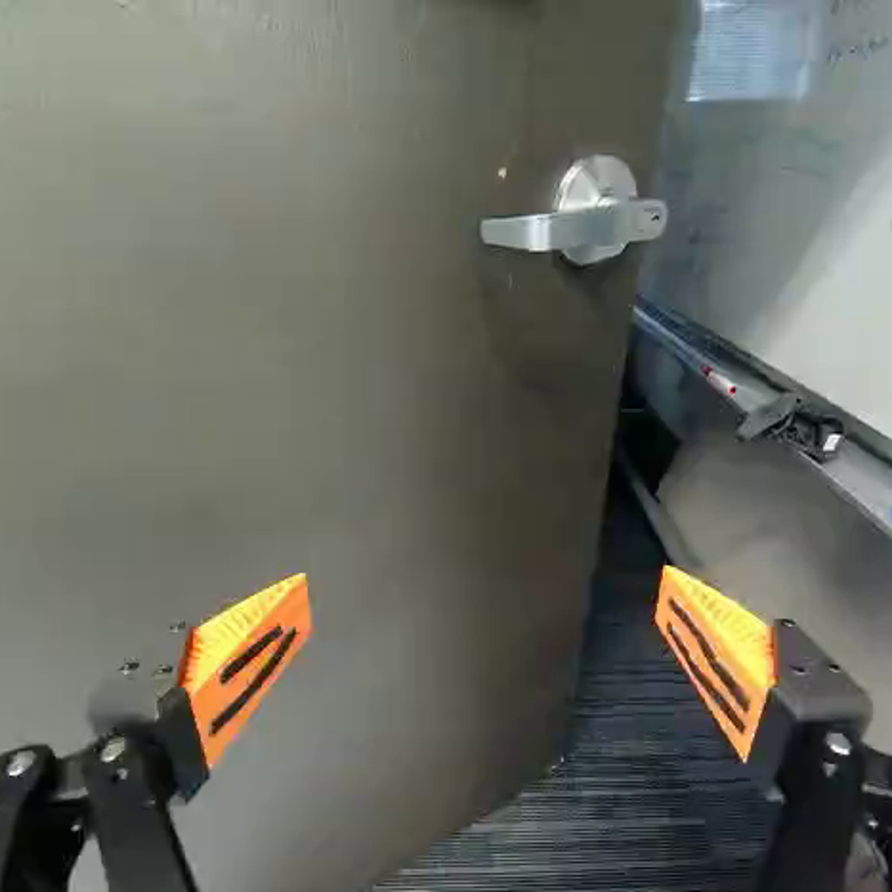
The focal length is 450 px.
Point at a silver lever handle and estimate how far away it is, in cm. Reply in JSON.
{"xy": [602, 214], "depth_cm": 33.4}
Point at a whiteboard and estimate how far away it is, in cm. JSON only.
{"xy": [866, 176], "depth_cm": 62.3}
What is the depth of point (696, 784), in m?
0.918
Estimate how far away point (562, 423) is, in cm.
51.0
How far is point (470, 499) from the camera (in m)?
0.494
